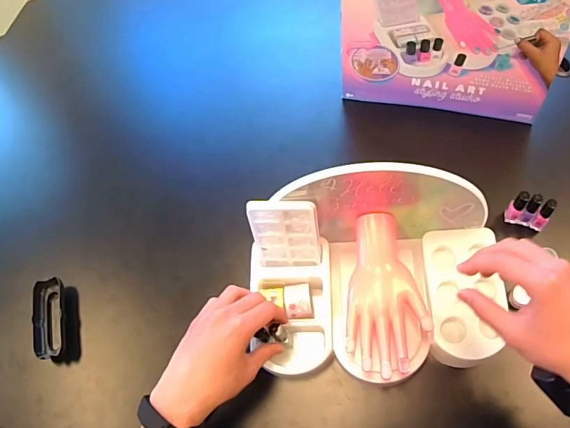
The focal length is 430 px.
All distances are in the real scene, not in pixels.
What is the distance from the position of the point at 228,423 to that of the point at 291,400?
0.087 metres

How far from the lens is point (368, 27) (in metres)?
0.530

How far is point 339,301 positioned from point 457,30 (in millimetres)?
374

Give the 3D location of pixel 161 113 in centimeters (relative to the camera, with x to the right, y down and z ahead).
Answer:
(-20.9, -16.4, 68.8)

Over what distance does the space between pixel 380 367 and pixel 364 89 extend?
1.358 ft

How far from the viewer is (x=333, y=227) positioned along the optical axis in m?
0.560

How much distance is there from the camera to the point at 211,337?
379mm

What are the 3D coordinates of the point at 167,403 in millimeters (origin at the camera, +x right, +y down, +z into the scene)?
(-111, 168, 354)

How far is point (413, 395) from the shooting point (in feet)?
1.455

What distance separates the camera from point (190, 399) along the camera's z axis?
35.4cm

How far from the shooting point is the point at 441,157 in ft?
1.957

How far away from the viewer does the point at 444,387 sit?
44.4 cm

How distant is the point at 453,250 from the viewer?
0.468 meters

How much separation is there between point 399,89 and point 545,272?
40.8cm

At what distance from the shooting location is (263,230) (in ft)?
1.527

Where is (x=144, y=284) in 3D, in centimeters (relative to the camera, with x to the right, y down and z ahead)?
(-19.0, 9.2, 55.5)
